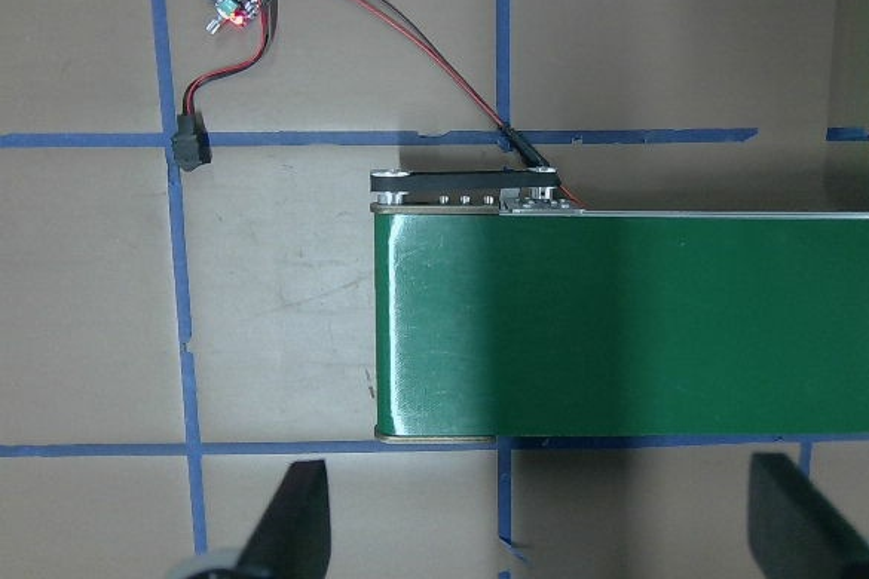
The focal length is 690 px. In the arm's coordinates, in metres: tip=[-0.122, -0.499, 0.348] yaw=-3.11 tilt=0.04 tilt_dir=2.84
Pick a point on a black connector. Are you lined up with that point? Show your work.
Black connector: at (189, 141)
Going straight down, the gripper lands at: (485, 261)
Offset right in the image: about -0.202 m
Offset up in the image: about 0.080 m
Image right, in the arm's axes = (cos(yaw), sin(yaw)) = (cos(-3.11), sin(-3.11)) = (-1.000, -0.032)
Image up, in the arm's axes = (-sin(yaw), cos(yaw)) = (0.032, -1.000)
Move = offset right * image right + offset up * image up = -0.202 * (-1.000, -0.032) + 0.080 * (0.032, -1.000) = (0.205, -0.074) m
Target = tip + move = (-0.122, -0.499) + (0.205, -0.074) = (0.083, -0.573) m
Length of the move = sqrt(0.205^2 + (-0.074)^2) = 0.218 m
Lined up (within 0.02 m)? 0.218 >= 0.02, so no
